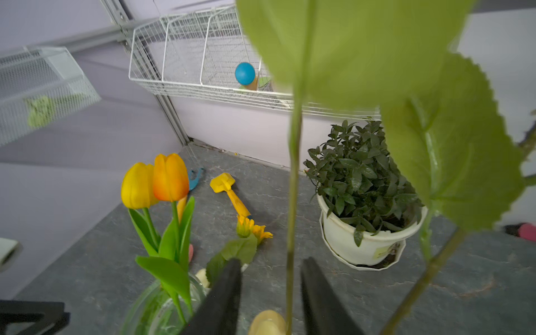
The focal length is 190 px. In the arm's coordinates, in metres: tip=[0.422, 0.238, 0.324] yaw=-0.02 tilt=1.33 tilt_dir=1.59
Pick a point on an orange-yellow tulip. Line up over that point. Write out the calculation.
Orange-yellow tulip: pixel (170, 177)
Where the gripper would land: (285, 318)
Error right in the picture ≈ -0.099 m
Error up in the picture ≈ 0.087 m
Picture right, in the arm's axes = (cos(yaw), sin(yaw)) = (cos(-0.02), sin(-0.02)) = (1.000, -0.020)
Picture up, in the arm's axes = (-sin(yaw), cos(yaw)) = (0.020, 1.000)
Move = error right × picture right + error up × picture up = -0.099 × (1.000, -0.020) + 0.087 × (0.020, 1.000) = (-0.097, 0.089) m
New position = tip + move = (0.422, 0.238) + (-0.097, 0.089) = (0.325, 0.327) m
Distance to move = √((-0.097)² + 0.089²) = 0.132 m
Lined up before the move (within 0.02 m)? 0.132 ≥ 0.02, so no
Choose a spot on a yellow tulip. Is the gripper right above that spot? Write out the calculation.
Yellow tulip: pixel (138, 197)
Where the gripper would land: (285, 318)
Error right in the picture ≈ -0.138 m
Error up in the picture ≈ 0.081 m
Picture right, in the arm's axes = (cos(yaw), sin(yaw)) = (cos(-0.02), sin(-0.02)) = (1.000, -0.020)
Picture up, in the arm's axes = (-sin(yaw), cos(yaw)) = (0.020, 1.000)
Move = error right × picture right + error up × picture up = -0.138 × (1.000, -0.020) + 0.081 × (0.020, 1.000) = (-0.136, 0.084) m
New position = tip + move = (0.422, 0.238) + (-0.136, 0.084) = (0.286, 0.322) m
Distance to move = √((-0.136)² + 0.084²) = 0.160 m
Lined up (within 0.02 m)? 0.160 ≥ 0.02, so no
